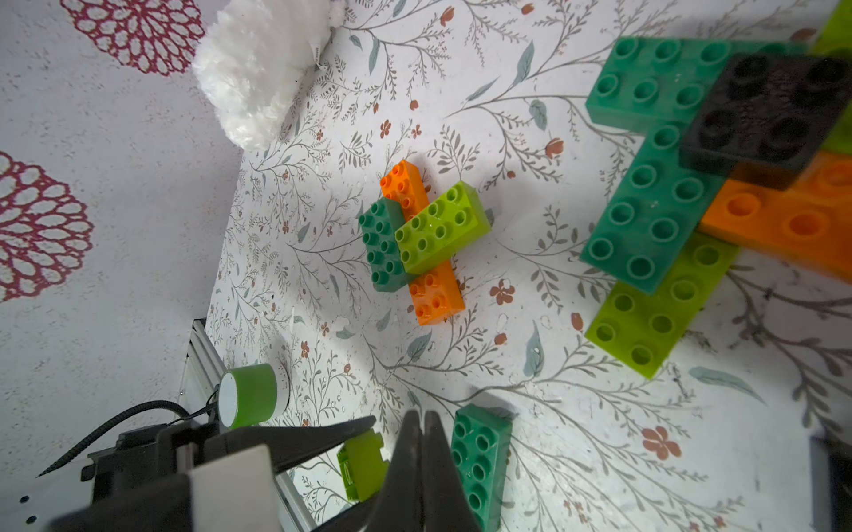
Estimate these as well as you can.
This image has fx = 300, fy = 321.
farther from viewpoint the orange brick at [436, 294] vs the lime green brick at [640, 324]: The orange brick.
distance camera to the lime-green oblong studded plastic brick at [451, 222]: 19.4 centimeters.
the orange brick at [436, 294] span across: 3.5 centimeters.
